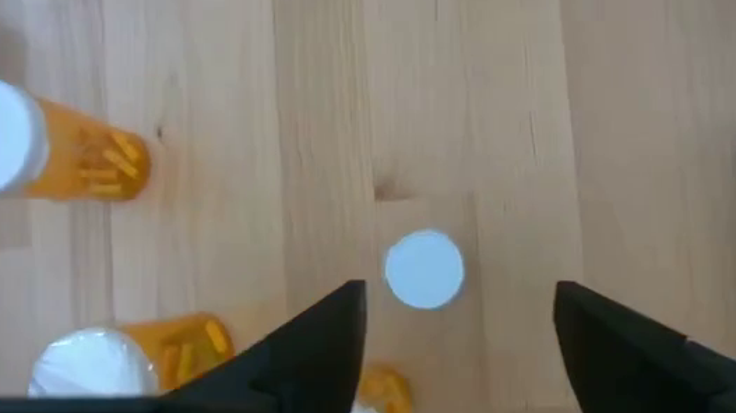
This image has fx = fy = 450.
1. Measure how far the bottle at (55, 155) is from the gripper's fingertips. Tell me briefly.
Approximately 17.2 cm.
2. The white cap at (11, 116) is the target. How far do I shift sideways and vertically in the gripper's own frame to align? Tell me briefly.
Move the gripper 16.3 cm left and 3.5 cm up.
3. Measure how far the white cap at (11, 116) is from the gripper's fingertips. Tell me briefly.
Approximately 18.2 cm.
